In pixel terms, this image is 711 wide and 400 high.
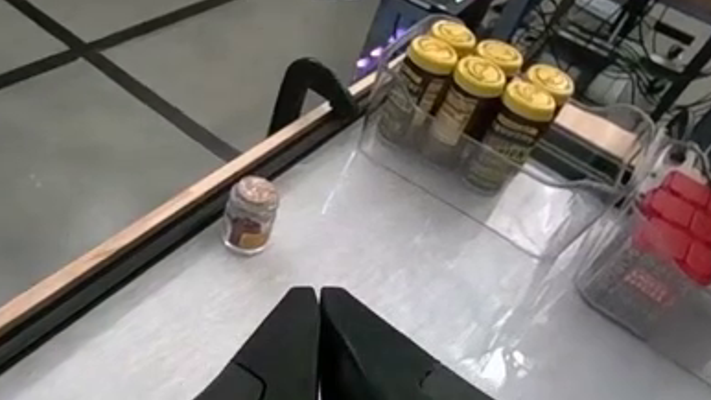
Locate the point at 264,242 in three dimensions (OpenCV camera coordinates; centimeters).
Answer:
(-7.8, 3.6, 49.8)

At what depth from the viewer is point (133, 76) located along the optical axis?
80.41 inches

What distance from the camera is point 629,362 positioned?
0.54 metres

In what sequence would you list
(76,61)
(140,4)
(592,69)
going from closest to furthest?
(76,61), (140,4), (592,69)

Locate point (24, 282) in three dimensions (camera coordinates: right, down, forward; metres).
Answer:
(-0.795, 0.199, 1.332)

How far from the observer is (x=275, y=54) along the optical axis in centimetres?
242.1

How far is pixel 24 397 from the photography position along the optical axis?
0.35 metres

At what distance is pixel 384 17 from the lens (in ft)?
6.27

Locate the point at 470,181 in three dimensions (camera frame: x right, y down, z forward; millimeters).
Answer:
(116, -19, 644)

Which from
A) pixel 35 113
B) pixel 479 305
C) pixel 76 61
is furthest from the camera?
pixel 76 61

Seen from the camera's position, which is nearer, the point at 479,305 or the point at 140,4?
the point at 479,305

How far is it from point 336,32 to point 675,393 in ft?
7.78

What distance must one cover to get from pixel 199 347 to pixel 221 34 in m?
2.19

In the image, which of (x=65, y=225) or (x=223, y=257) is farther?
(x=65, y=225)

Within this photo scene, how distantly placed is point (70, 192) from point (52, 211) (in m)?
0.09

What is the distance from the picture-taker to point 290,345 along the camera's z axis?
78 mm

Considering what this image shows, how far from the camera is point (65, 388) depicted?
1.210 feet

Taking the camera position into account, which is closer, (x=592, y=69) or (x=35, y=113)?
(x=35, y=113)

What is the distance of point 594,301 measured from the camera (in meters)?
0.58

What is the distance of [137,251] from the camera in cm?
45.0

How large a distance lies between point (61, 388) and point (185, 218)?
170 mm

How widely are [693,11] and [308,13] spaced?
5.336 ft

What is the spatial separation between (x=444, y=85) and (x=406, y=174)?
96 millimetres
